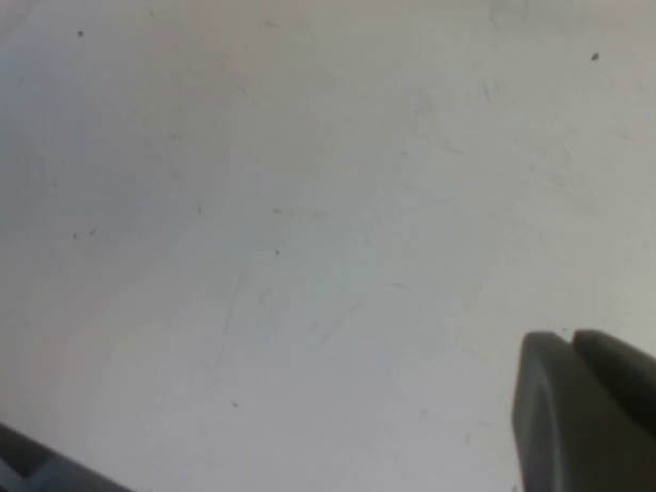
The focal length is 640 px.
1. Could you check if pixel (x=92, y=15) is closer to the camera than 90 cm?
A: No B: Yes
B
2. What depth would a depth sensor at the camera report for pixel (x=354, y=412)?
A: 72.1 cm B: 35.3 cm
B
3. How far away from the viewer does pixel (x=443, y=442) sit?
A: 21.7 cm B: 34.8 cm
B
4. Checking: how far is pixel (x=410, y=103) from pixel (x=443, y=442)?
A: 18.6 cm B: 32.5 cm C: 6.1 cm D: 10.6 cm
A
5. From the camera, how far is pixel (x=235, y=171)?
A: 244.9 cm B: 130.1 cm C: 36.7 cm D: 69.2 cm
C
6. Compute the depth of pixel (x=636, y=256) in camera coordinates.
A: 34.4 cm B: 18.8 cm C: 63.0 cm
A
